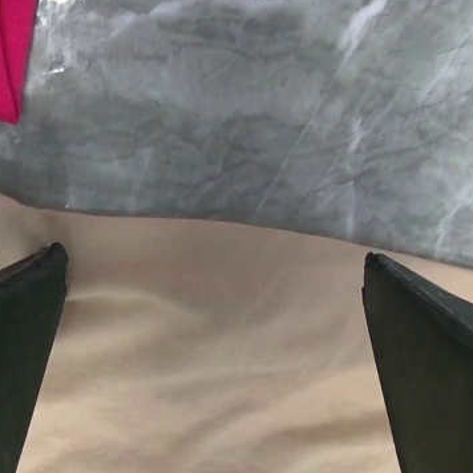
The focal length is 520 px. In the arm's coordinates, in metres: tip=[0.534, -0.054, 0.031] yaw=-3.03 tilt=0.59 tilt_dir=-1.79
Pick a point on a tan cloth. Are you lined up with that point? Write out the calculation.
Tan cloth: at (213, 385)
Spot straight below the gripper: (205, 243)
Error right in the image: about 0.003 m
Error up in the image: about -0.056 m
Image right, in the arm's axes = (cos(yaw), sin(yaw)) = (cos(-3.03), sin(-3.03)) = (-0.994, -0.111)
Image up, in the arm's axes = (-sin(yaw), cos(yaw)) = (0.111, -0.994)
Move = error right * image right + error up * image up = 0.003 * (-0.994, -0.111) + (-0.056) * (0.111, -0.994) = (-0.009, 0.055) m
New position = tip + move = (0.534, -0.054) + (-0.009, 0.055) = (0.525, 0.001) m
Distance to move = sqrt((-0.009)^2 + 0.055^2) = 0.056 m
Lined up (within 0.02 m)? 0.056 >= 0.02, so no
